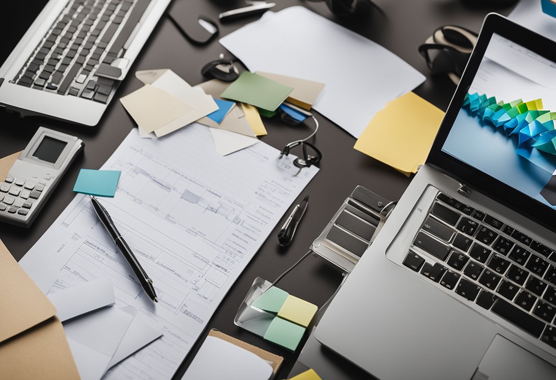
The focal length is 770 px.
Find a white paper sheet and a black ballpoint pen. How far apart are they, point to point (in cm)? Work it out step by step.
White paper sheet: pixel (325, 63), depth ≈ 99.2 cm
Black ballpoint pen: pixel (124, 249), depth ≈ 83.4 cm
Gap across the image ≈ 32.1 cm
Depth gap = 99.2 - 83.4 = 15.8 cm
Straight-line distance = √(gap across the image² + depth gap²) = √(32.1² + 15.8²) = 35.8 cm
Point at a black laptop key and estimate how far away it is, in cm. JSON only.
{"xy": [518, 317], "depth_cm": 76.6}
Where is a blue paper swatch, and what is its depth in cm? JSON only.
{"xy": [97, 182], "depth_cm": 88.6}
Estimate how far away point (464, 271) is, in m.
0.79
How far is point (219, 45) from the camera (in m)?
1.01
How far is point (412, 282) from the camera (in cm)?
78.6
